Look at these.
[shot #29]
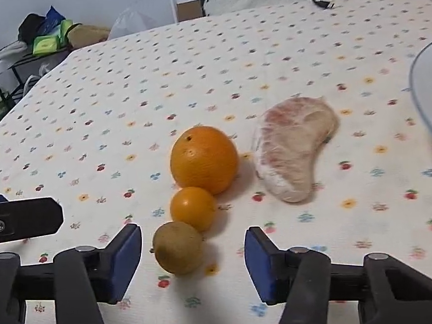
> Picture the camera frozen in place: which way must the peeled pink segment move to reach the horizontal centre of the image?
left
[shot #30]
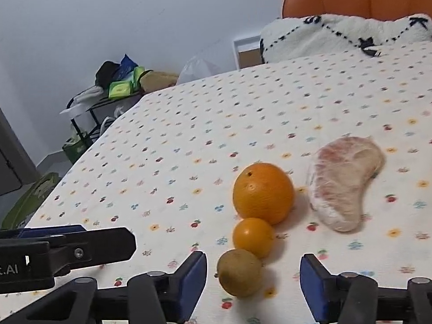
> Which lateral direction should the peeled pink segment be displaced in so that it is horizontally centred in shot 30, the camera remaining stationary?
left
